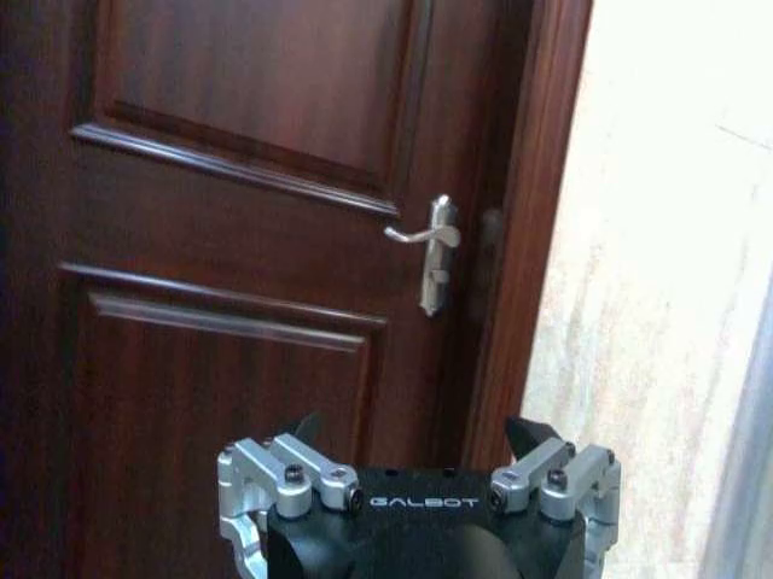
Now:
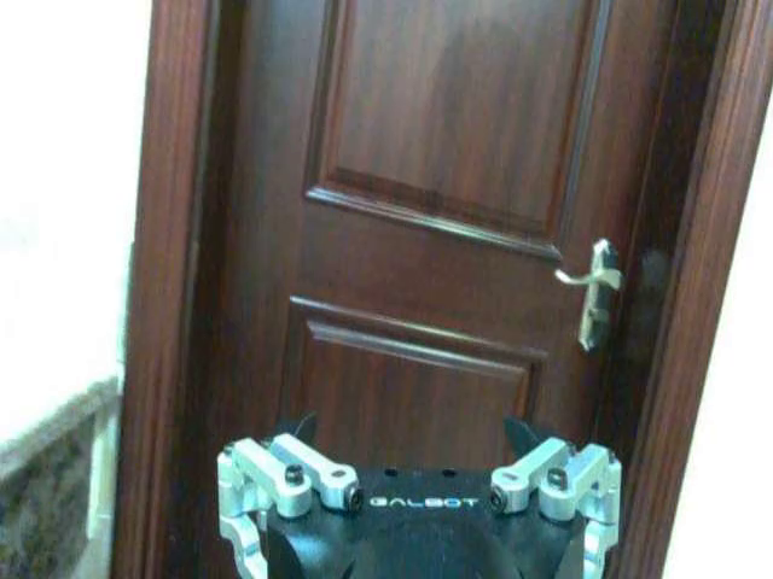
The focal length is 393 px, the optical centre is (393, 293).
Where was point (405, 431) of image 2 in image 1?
[226, 416]
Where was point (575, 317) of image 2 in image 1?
[416, 280]
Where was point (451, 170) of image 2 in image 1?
[267, 111]
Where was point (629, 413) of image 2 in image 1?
[467, 378]
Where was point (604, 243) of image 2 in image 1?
[443, 198]
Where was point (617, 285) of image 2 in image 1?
[457, 244]
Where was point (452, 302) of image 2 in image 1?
[276, 265]
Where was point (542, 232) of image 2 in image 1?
[377, 185]
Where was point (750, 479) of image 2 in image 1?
[579, 433]
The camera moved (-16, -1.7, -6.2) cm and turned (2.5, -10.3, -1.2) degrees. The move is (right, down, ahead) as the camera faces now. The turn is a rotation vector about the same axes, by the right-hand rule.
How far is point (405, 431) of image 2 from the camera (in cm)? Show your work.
In image 1: (226, 416)
Lens distortion: small, but non-square pixels can throw off triangulation
Depth ≈ 65.9 cm
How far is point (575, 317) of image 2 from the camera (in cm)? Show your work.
In image 1: (416, 280)
Lens distortion: small
With the camera's turn undone = (416, 280) rotated by (-2.5, 10.3, 1.2) degrees = (489, 298)
Shift in x = 489 - 575 = -86 px
Pixels from centre = 489 - 393 = 96 px
Depth = (focal length × move right - pixels from centre × move ahead) / shift = (393 × (-16) - 96 × (-6.2)) / (-86) = (-6288 - (-595.2)) / (-86) = -5692.8 / (-86) = 66.2 cm
